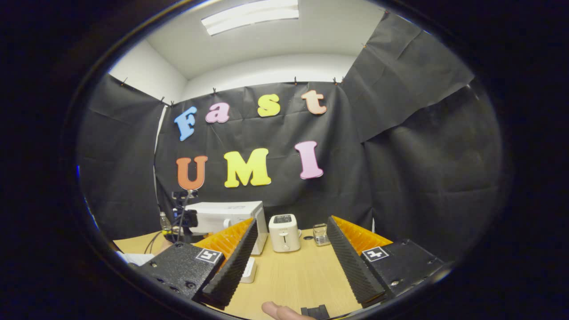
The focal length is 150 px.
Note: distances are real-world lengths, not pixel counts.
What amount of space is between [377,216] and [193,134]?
1669 mm

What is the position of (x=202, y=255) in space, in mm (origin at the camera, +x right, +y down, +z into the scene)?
(-54, 68, 62)

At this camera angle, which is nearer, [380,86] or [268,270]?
[268,270]

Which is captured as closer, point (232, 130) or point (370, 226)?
point (370, 226)

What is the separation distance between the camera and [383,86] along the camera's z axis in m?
0.604

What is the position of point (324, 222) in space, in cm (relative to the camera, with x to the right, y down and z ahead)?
(26.9, 47.7, 91.6)

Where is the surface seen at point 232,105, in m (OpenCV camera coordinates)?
(-0.511, -0.619, 1.183)

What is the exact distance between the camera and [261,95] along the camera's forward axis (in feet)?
3.986

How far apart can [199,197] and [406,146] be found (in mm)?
1441

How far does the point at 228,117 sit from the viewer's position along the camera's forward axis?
3.798 ft

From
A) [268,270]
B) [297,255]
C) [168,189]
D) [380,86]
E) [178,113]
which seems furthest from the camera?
[178,113]

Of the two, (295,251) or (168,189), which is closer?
(295,251)

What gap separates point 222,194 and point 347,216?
0.954m

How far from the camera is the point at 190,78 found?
143.2 centimetres

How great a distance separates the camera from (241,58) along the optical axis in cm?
147.5

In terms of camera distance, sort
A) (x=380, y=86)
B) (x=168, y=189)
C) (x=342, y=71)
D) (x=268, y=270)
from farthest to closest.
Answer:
(x=342, y=71) > (x=168, y=189) > (x=380, y=86) > (x=268, y=270)

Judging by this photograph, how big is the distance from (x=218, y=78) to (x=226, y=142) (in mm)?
1080

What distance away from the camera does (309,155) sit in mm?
1029

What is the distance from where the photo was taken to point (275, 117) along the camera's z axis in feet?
3.745

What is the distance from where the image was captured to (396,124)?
1.943 ft

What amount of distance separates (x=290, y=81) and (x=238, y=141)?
0.890 metres

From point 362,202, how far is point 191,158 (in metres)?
1.418

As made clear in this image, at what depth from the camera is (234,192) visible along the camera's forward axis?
3.289 feet
